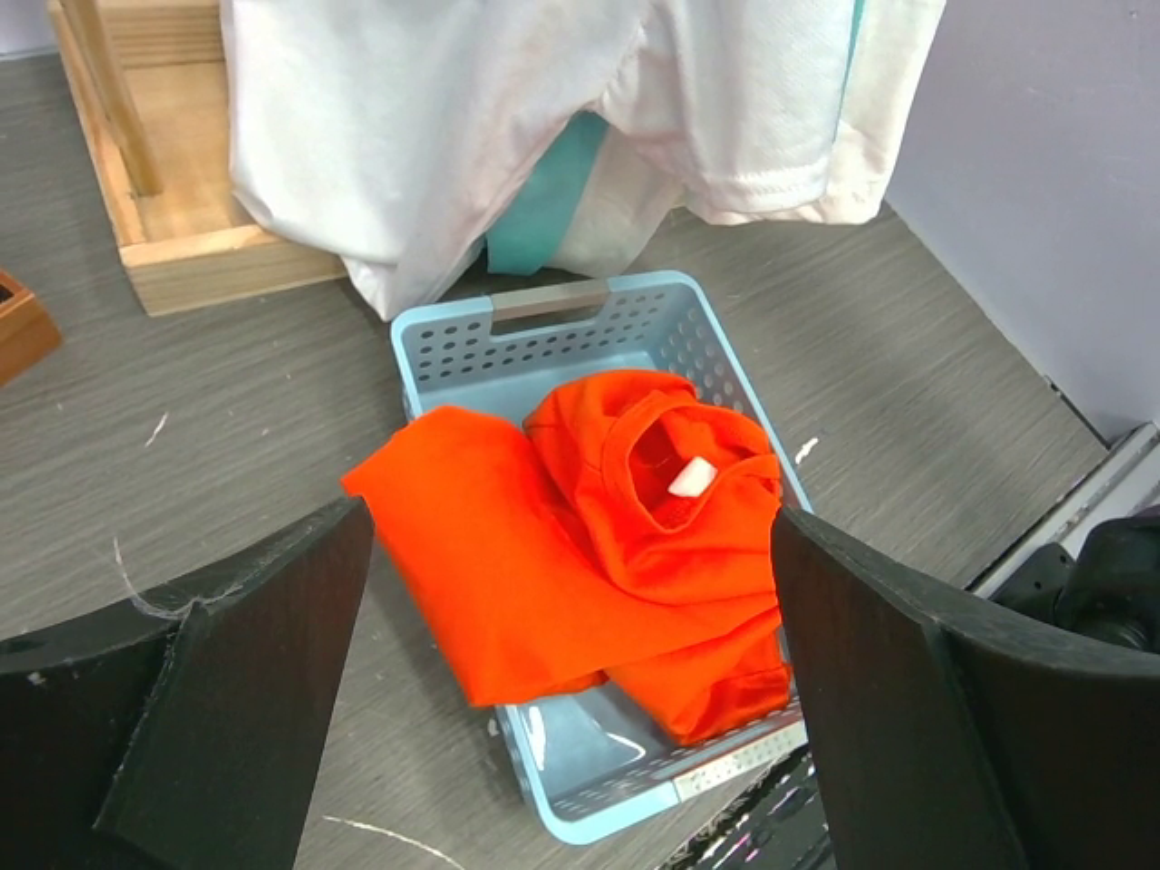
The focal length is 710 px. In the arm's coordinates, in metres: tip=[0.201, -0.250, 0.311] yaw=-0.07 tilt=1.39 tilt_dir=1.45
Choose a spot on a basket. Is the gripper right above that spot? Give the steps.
Basket: at (599, 769)
Going straight down, the gripper lands at: (465, 675)
Error right in the image ≈ 0.091 m
Error up in the image ≈ -0.030 m
Image right, in the arm's axes = (cos(yaw), sin(yaw)) = (cos(-0.07), sin(-0.07)) = (0.998, -0.070)
Image up, in the arm's axes = (-sin(yaw), cos(yaw)) = (0.070, 0.998)
Move = error right * image right + error up * image up = 0.091 * (0.998, -0.070) + (-0.030) * (0.070, 0.998) = (0.089, -0.036) m
Goal = tip + move = (0.201, -0.250) + (0.089, -0.036) = (0.290, -0.286) m
Length of the move = sqrt(0.089^2 + (-0.036)^2) = 0.096 m
Lined up (within 0.02 m)? 0.096 >= 0.02, so no
